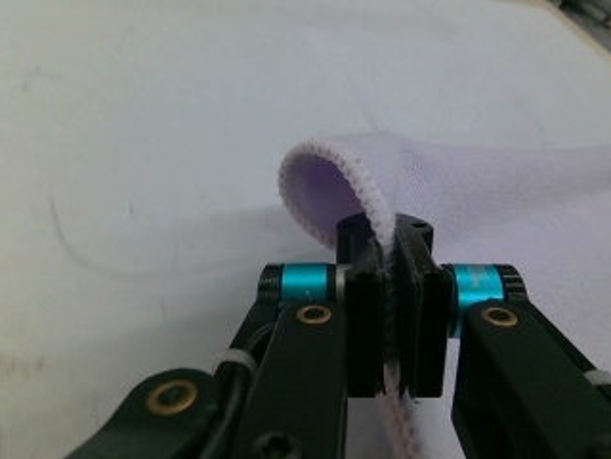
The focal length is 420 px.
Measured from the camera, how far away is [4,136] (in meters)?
0.154

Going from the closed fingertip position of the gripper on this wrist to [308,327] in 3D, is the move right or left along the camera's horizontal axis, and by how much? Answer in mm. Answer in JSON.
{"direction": "left", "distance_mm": 19}

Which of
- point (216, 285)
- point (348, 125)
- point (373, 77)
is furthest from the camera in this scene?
point (373, 77)

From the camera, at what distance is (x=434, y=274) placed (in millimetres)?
78

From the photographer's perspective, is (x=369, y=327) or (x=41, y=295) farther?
(x=41, y=295)

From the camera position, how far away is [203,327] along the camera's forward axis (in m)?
0.131

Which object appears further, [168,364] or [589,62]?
[589,62]

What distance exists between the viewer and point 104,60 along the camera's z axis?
0.626 feet

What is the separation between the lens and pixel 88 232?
14.0 centimetres

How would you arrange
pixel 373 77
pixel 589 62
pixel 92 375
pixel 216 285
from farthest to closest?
1. pixel 589 62
2. pixel 373 77
3. pixel 216 285
4. pixel 92 375

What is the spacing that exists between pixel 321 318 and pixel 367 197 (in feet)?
0.121

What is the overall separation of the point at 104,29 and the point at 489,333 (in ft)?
0.712

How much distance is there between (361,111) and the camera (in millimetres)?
220

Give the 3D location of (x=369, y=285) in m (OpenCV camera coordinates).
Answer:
(0.013, 0.011, 0.080)

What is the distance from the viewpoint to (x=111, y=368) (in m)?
0.118

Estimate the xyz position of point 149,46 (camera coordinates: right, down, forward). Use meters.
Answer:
(-0.074, -0.088, 0.205)

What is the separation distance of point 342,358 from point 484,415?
0.092 feet

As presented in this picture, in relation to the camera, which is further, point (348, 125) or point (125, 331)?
point (348, 125)

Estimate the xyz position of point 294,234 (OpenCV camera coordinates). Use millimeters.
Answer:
(-4, 2, 161)

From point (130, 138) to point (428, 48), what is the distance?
0.217 m

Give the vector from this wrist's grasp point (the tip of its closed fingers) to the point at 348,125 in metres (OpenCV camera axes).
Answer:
(0.003, -0.060, 0.098)

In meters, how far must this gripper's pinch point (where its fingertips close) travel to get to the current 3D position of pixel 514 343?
0.053

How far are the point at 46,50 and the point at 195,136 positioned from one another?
75 mm

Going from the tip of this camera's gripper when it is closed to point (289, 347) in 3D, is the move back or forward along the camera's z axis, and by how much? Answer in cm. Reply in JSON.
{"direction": "back", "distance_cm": 4.8}

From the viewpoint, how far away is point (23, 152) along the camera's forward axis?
15.2cm

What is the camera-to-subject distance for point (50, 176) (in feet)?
0.489

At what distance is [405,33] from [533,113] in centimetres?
10.7
